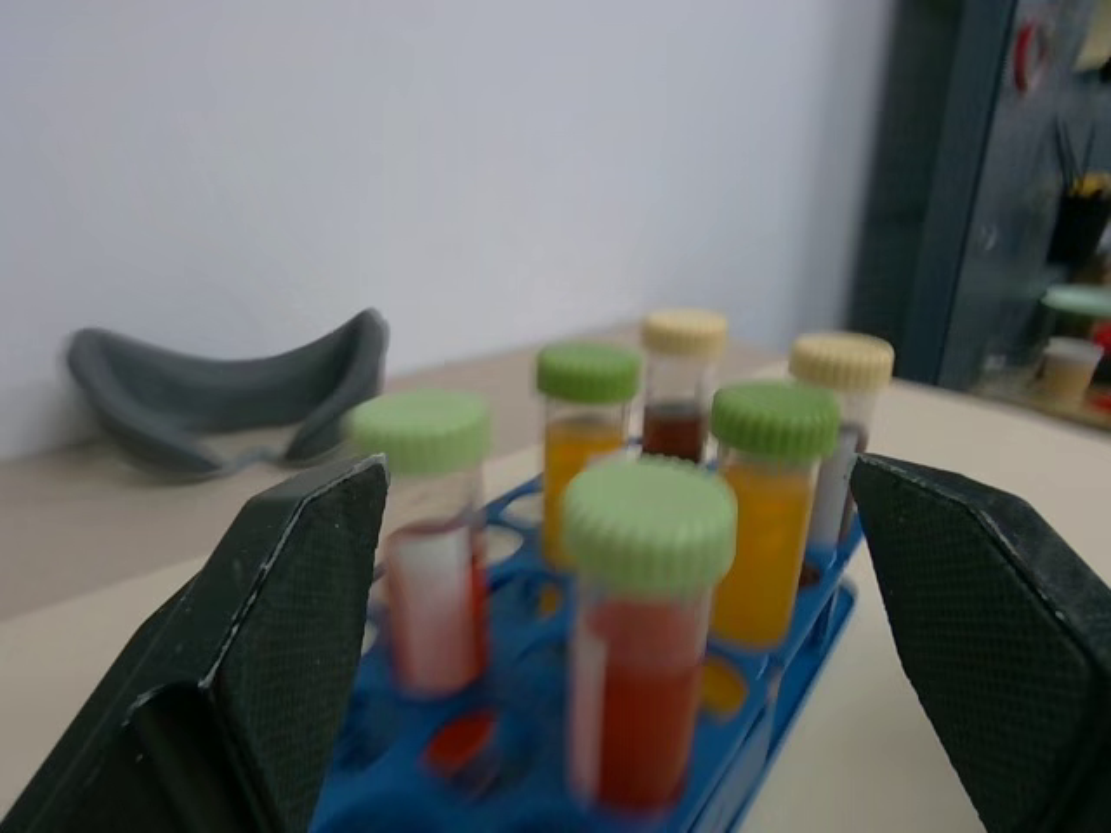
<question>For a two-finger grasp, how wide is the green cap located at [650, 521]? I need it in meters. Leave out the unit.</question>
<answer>0.032</answer>
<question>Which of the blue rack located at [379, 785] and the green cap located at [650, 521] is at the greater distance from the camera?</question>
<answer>blue rack</answer>
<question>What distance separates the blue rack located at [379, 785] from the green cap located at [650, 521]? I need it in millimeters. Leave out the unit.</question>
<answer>88</answer>
